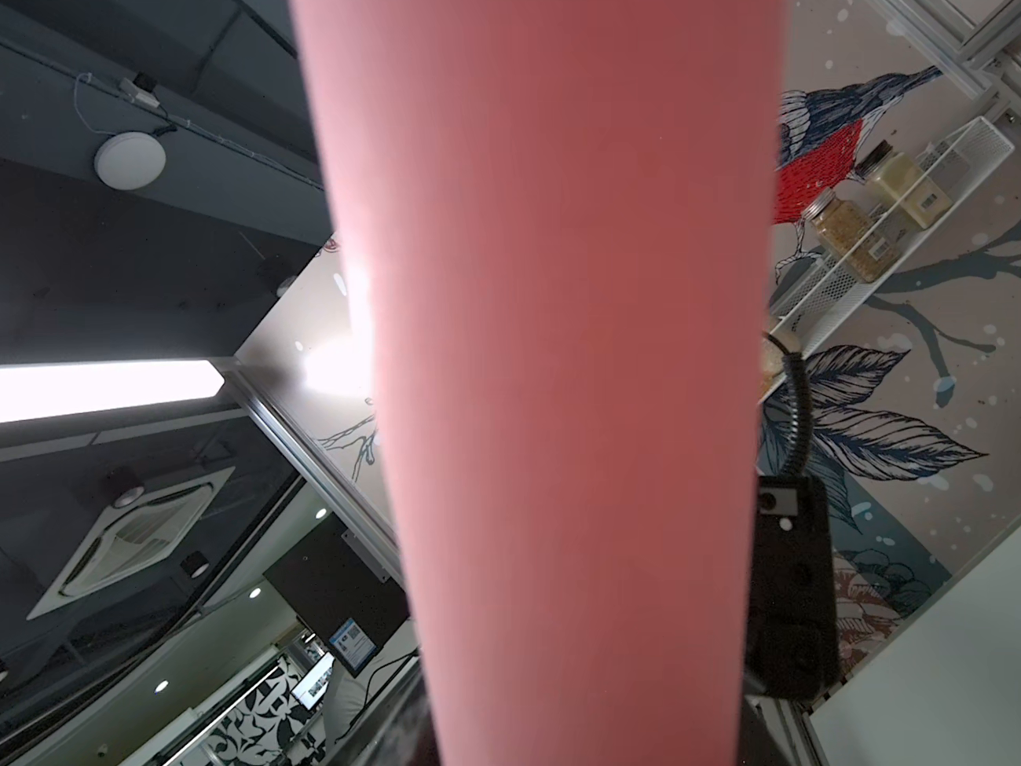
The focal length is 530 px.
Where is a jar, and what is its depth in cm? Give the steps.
Pixel: (889, 170)
Edge pixels: (870, 153), (936, 219)
Size in the image = √((936 - 870)² + (219 - 153)²) = 93 px
True size ≈ 10.4 cm
Depth = focal length × true size / size in the image = 530 × 10.4 / 93 = 59.3 cm
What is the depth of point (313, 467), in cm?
83.6
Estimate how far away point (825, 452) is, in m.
0.754
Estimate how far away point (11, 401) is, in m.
0.550
